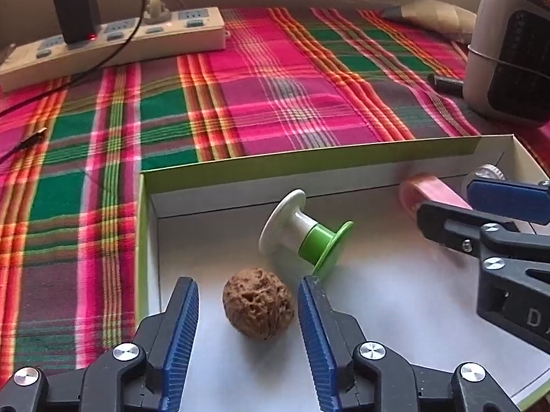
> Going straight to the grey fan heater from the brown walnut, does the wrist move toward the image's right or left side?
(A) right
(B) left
A
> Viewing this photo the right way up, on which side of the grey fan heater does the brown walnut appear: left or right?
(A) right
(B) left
B
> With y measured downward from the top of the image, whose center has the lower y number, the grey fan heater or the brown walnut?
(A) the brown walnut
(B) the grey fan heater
B
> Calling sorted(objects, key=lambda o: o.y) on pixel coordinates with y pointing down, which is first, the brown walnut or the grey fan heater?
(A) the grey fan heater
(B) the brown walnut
A
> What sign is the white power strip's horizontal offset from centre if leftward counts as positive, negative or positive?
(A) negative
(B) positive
B
